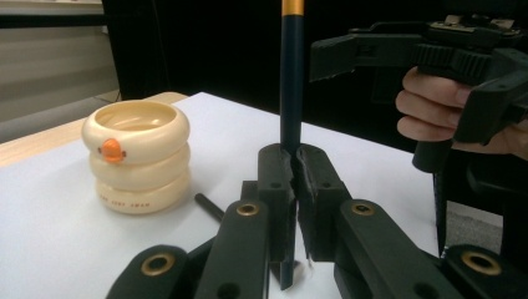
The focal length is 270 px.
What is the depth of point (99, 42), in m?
1.489
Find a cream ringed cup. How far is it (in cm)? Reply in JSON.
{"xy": [135, 155], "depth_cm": 24.8}
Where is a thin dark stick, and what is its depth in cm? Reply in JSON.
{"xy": [289, 81], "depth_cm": 8.4}
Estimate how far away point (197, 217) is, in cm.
29.8
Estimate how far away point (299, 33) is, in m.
0.081
